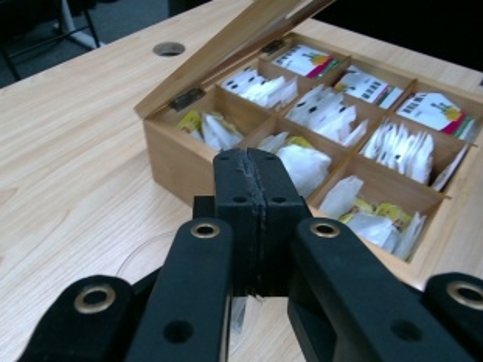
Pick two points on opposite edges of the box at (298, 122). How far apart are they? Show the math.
Real span ≈ 20.0 cm
Edge pixels: (185, 63), (460, 208)
Apparent span = √((460 − 185)² + (208 − 63)²) = 311 px
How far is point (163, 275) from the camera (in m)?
0.064
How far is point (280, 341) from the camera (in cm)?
23.4
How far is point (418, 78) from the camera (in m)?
0.328
